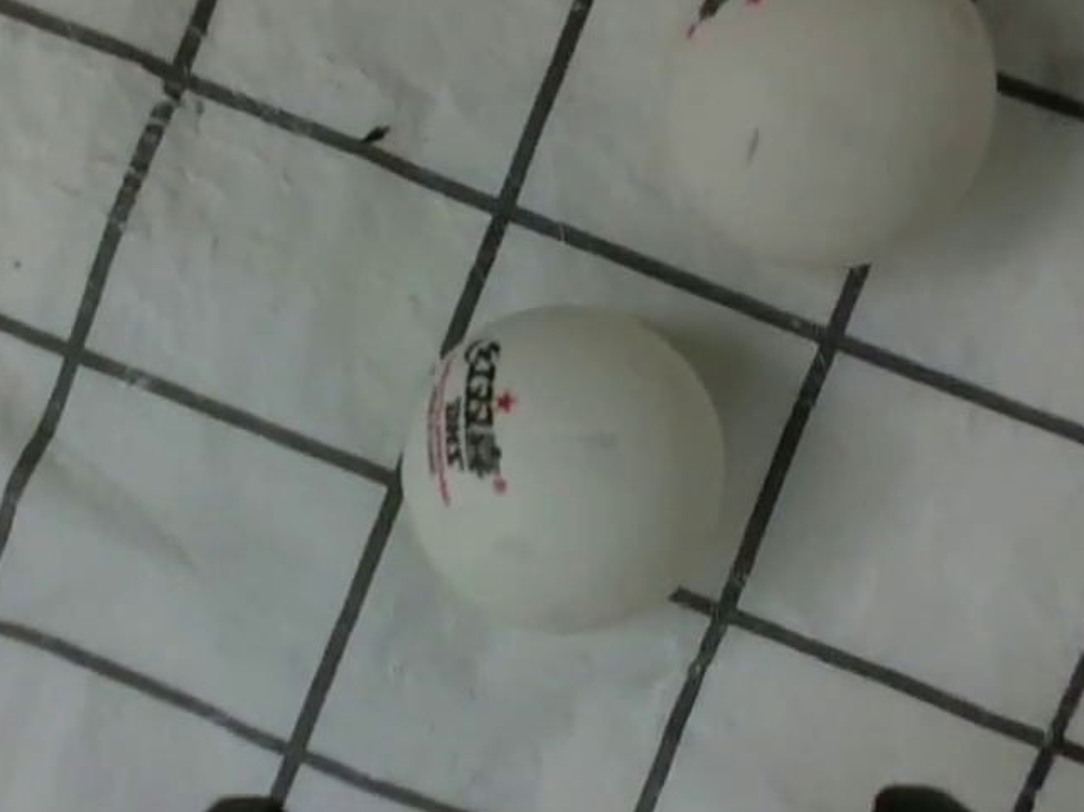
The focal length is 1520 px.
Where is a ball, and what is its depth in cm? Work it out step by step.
Location: (560, 469)
Edge pixels: (546, 631), (578, 309)
Size in pixels = √((578 - 546)² + (631 - 309)²) = 324 px
Real size ≈ 3.8 cm
Distance = focal length × real size / size in pixels = 1520 × 3.8 / 324 = 17.8 cm
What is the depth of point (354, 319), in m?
0.209
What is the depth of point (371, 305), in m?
0.209
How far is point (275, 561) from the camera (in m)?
0.210
